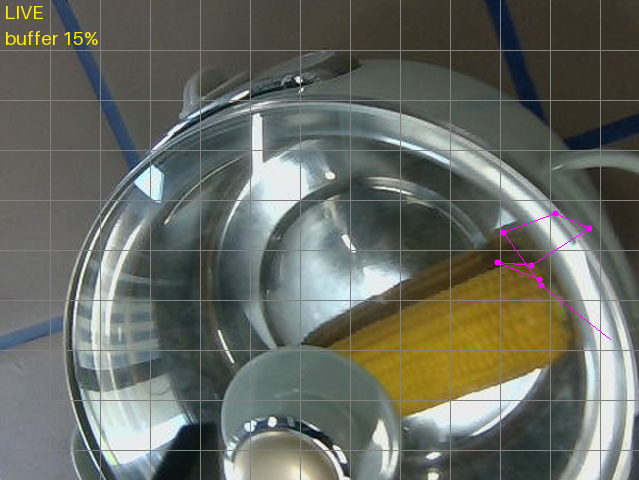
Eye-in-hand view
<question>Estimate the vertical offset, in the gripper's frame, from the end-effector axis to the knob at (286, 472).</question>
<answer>41 millimeters down</answer>
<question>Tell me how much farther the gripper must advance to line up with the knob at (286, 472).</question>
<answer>57 millimeters</answer>
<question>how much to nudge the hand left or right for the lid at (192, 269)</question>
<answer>101 millimeters to the left</answer>
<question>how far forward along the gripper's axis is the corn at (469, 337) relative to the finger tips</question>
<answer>143 millimeters</answer>
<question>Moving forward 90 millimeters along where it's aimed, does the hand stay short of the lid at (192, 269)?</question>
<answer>Yes</answer>
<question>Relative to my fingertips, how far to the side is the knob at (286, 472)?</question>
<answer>39 millimeters to the left</answer>
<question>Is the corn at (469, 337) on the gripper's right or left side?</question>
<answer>Right</answer>
